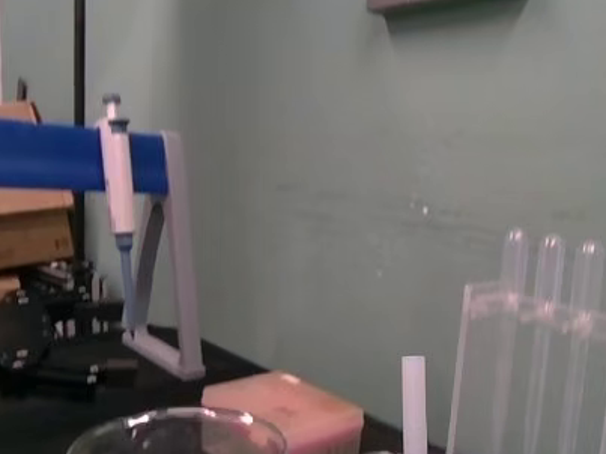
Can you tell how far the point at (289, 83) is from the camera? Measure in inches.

43.6 inches.

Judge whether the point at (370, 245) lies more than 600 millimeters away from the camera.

Yes.

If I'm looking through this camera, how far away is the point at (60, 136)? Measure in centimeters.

62.5 centimeters.

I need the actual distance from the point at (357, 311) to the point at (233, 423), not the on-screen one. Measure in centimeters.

68.6 centimeters.

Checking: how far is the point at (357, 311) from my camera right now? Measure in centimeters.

97.7 centimeters.

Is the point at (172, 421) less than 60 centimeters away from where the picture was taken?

Yes.

